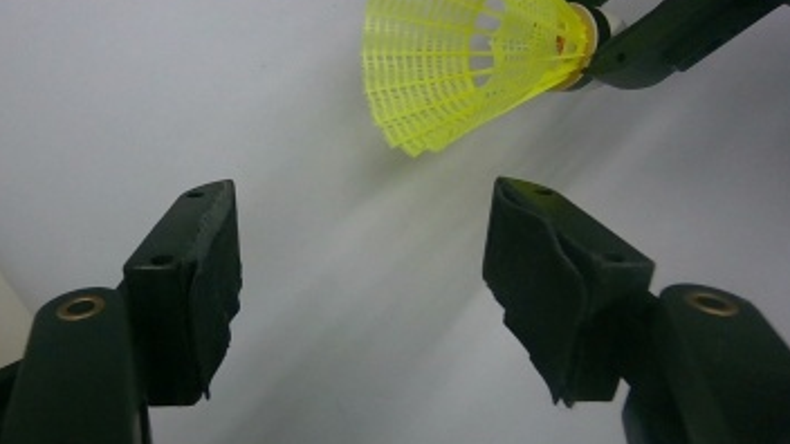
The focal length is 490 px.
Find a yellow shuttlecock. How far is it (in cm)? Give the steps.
Location: (476, 39)
Edge pixels: (364, 61), (586, 61)
Span in pixels = 586 - 364 = 222 px
Real span: about 6.7 cm
Depth = focal length * real span / span in pixels = 490 * 6.7 / 222 = 14.8 cm
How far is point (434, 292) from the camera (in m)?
0.169
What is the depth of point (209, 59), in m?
0.202
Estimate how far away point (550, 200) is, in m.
0.096
